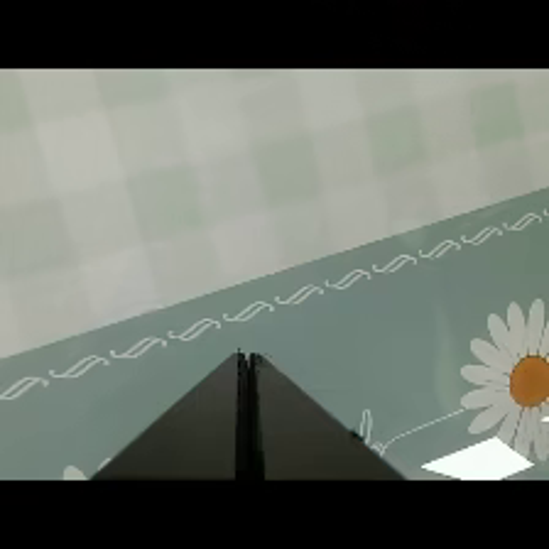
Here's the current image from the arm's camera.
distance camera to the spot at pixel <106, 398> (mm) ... 345
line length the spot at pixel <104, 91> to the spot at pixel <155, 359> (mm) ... 157
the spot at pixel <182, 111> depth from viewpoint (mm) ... 346
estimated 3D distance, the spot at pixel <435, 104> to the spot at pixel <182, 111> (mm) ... 171
